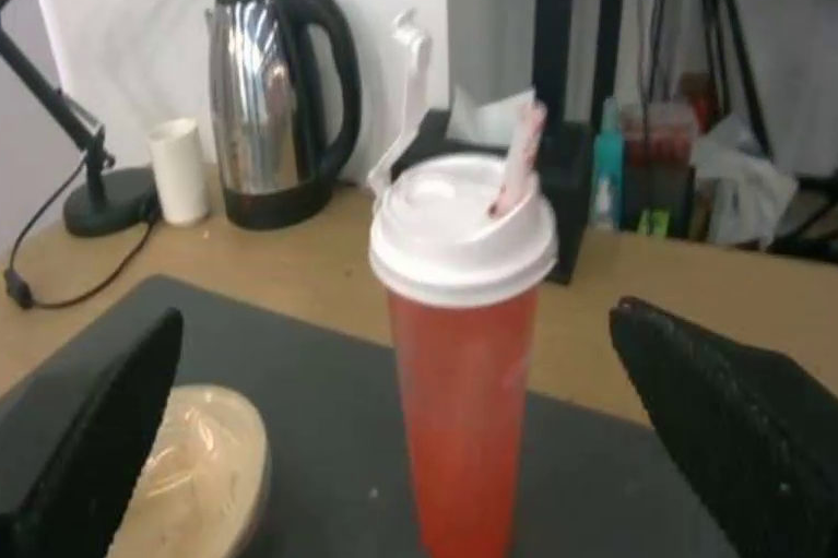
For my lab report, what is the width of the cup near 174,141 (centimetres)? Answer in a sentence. Edge to edge, the cup near 174,141 spans 6.5cm.
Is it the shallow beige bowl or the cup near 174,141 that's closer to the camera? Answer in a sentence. Of the shallow beige bowl and the cup near 174,141, the shallower in depth is the shallow beige bowl.
